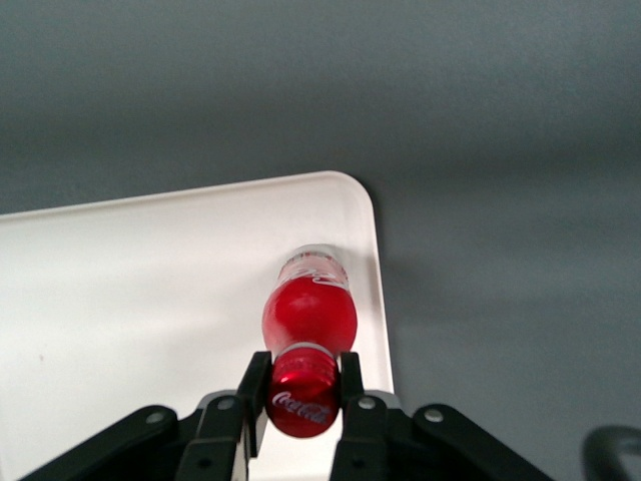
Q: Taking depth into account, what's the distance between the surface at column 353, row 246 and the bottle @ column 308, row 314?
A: ~150 mm
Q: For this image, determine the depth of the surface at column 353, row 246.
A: ~315 mm
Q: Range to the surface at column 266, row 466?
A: ~335 mm
